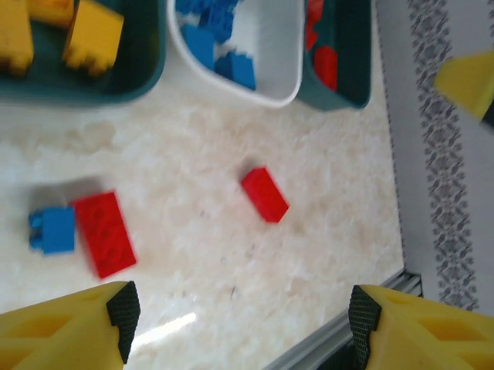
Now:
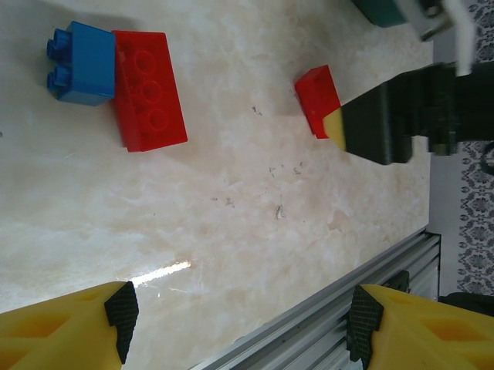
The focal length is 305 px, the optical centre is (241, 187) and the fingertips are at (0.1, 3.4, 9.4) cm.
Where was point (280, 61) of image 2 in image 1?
[225, 168]
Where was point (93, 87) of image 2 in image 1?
[58, 249]
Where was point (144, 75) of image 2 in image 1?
[100, 223]
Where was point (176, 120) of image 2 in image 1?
[127, 250]
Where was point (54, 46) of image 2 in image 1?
[32, 224]
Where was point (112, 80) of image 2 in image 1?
[73, 239]
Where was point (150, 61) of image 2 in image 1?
[103, 213]
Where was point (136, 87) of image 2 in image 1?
[94, 234]
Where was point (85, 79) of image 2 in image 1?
[52, 245]
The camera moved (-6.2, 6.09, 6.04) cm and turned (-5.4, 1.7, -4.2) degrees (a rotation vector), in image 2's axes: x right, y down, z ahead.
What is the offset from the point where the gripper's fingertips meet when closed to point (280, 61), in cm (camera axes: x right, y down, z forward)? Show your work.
Same point in image 1: (225, 168)
Lens distortion: small
Without the rotation = (225, 168) rotated by (5.4, -1.7, 4.2) degrees = (218, 137)
Parallax in y = 137 - 61 = 76 px
Pixels from centre = 137 - 187 = -50 px
Depth = (focal length * move down - pixels from centre * move ahead) / parallax = (305 * 6.09 - (-50) * 6.04) / 76 = (1857.45 - (-302)) / 76 = 2159.45 / 76 = 28.4 cm
Right of the camera ≈ 3.6 cm
Down from the camera ≈ -11.9 cm
From the fingertips = (right, down, depth) - fingertips = (3.6, -11.9, 28.4) - (0.1, 3.4, 9.4) = (3.5, -15.3, 19.0) cm
Between the fingers? no
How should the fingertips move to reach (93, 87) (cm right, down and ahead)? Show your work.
Same point in image 1: (58, 249)
Lens distortion: small
Without the rotation = (58, 249) rotated by (5.4, -1.7, 4.2) degrees = (45, 207)
Parallax in y = 207 - 87 = 120 px
Pixels from centre = 207 - 187 = 20 px
Depth = (focal length * move down - pixels from centre * move ahead) / parallax = (305 * 6.09 - 20 * 6.04) / 120 = (1857.45 - 120.8) / 120 = 1736.65 / 120 = 14.5 cm
Right of the camera ≈ -7.2 cm
Down from the camera ≈ -4.8 cm
From the fingertips = (right, down, depth) - fingertips = (-7.2, -4.8, 14.5) - (0.1, 3.4, 9.4) = (-7.3, -8.2, 5.1) cm
Between the fingers? no
